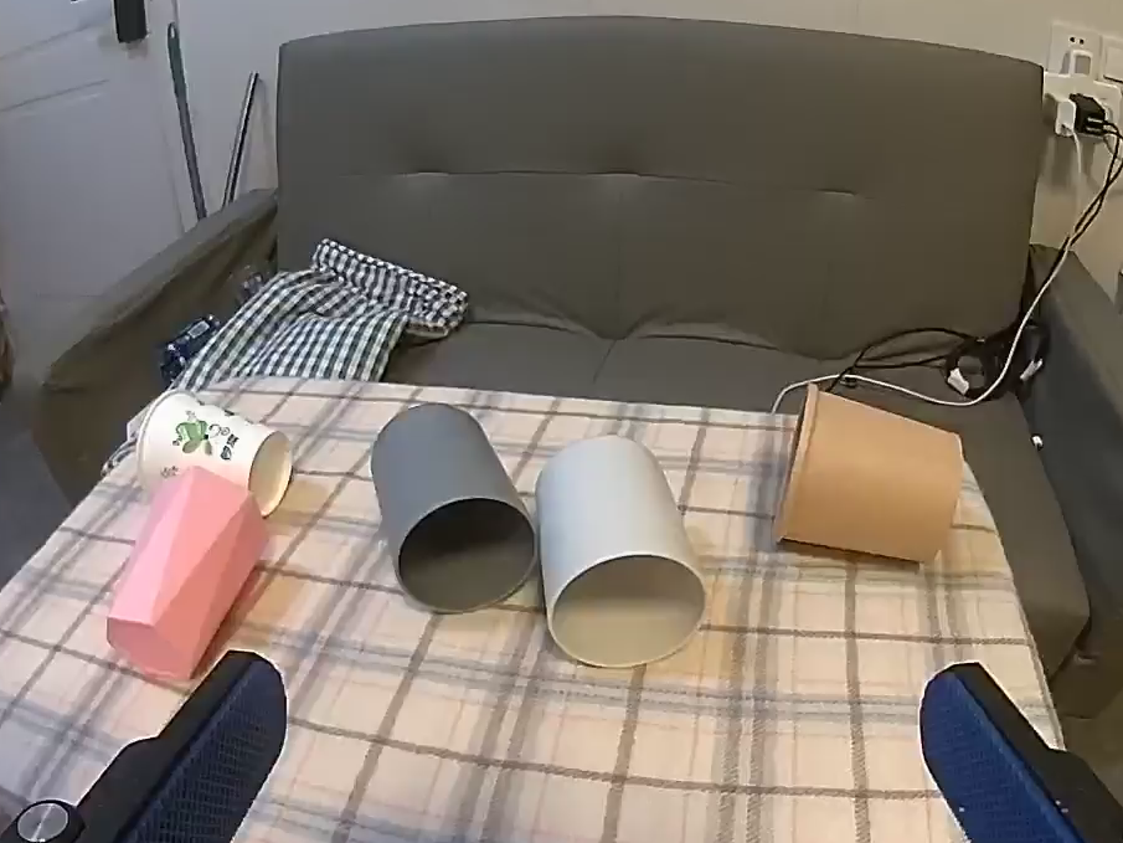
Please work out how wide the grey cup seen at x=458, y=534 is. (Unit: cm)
Best guess: 6.6 cm.

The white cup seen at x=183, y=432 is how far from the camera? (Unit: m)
Estimated at 0.394 m.

